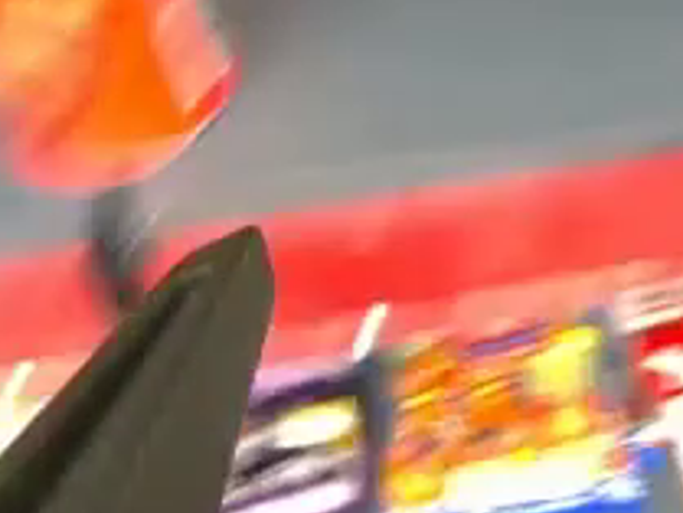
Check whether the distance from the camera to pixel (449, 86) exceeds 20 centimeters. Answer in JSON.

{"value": true}

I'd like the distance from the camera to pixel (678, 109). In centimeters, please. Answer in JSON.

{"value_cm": 32.7}

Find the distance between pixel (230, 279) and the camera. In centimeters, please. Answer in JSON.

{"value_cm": 12.2}

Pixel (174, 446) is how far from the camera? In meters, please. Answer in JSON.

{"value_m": 0.105}

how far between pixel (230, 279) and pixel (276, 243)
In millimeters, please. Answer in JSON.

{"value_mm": 202}

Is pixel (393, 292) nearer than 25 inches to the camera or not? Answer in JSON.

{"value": true}

